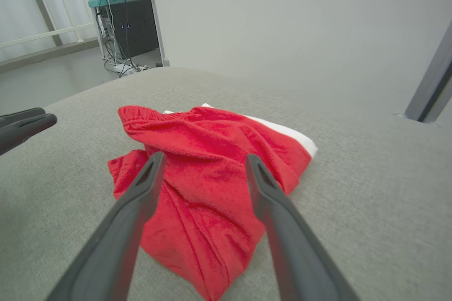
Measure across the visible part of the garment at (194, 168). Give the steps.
Actual size ≈ 13.4 cm
Edge pixels: (144, 250), (229, 112)
Size in pixels = √((229 - 144)² + (250 - 112)²) = 162 px
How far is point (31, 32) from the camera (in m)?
1.776
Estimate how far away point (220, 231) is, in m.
0.132
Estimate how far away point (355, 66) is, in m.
0.517
